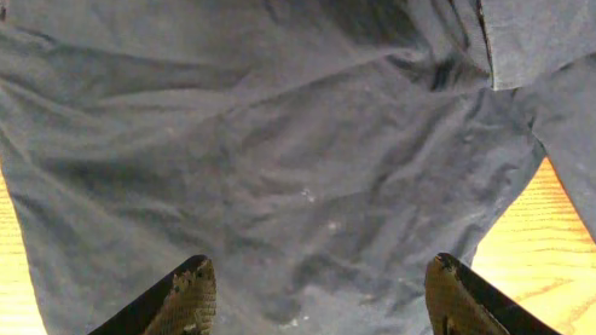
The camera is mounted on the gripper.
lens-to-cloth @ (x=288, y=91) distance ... 21.8 centimeters
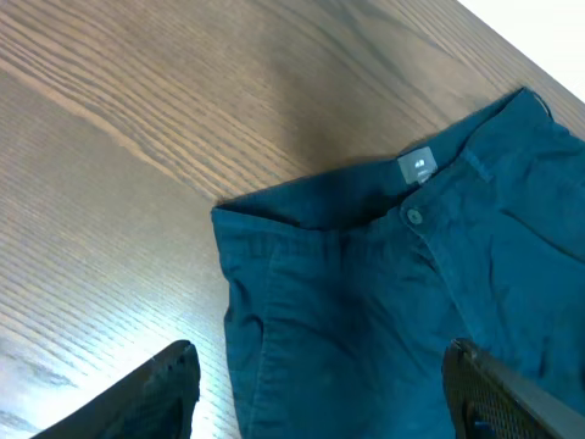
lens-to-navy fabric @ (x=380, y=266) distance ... 39.9 centimeters
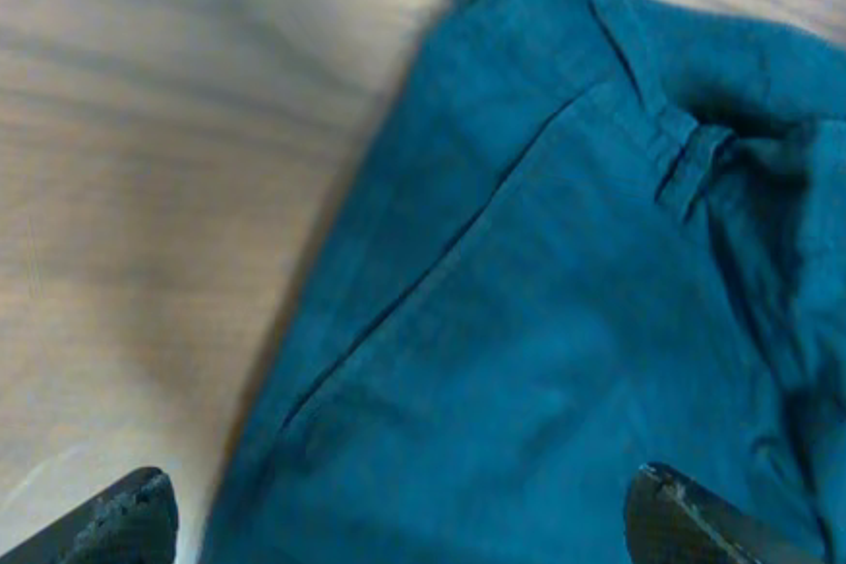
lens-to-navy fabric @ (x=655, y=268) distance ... 26.0 centimeters
